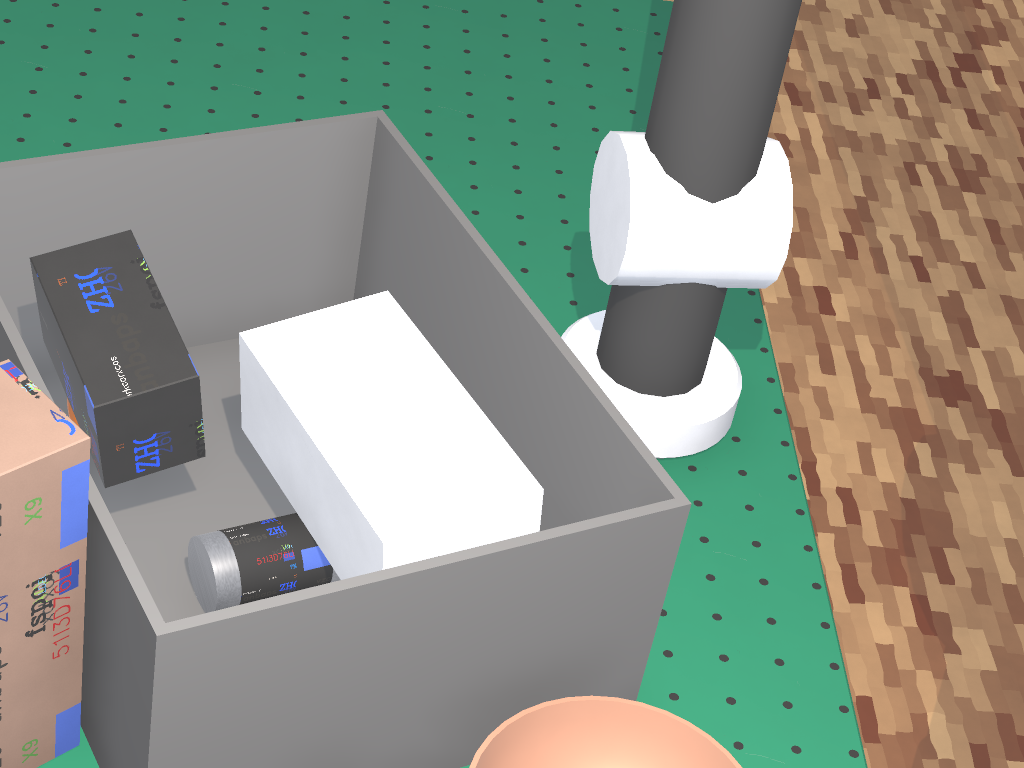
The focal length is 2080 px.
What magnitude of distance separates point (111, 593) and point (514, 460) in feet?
0.810

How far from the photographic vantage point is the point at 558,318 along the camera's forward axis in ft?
4.953

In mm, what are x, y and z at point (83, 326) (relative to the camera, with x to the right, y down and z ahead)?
(-246, -33, 1194)

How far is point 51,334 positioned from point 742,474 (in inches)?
18.50

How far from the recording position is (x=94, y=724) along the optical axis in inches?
44.12

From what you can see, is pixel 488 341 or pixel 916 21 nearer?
pixel 488 341

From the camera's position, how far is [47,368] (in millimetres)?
1368

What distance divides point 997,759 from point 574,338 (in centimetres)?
111.7

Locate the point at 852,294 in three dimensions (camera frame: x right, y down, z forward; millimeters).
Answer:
(490, -129, 2996)

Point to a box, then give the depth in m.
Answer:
(378,439), 1.174 m

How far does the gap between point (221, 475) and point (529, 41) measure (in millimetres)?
644

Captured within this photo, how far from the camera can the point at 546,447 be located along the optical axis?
1237mm

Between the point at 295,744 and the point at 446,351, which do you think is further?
the point at 446,351

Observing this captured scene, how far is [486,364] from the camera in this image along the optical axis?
1288mm

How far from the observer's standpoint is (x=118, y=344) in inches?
46.77

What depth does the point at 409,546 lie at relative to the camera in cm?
112.5

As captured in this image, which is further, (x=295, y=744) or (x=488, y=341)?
(x=488, y=341)

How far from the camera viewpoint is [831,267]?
3041mm
